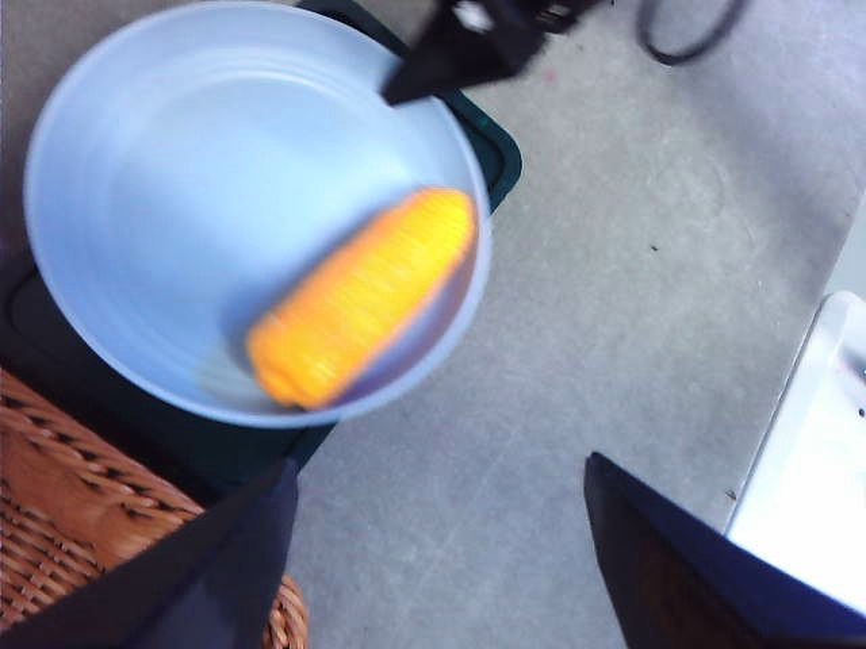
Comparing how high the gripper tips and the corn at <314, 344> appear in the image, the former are lower.
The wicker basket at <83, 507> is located 0.18 m from the end effector's fingertips.
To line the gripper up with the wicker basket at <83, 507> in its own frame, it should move 0.14 m to the left and 0.08 m down.
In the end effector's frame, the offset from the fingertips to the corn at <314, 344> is 0.06 m to the left, 0.03 m down and 0.14 m forward.
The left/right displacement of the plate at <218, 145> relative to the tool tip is 0.12 m to the left.
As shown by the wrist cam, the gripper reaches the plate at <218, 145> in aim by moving up.
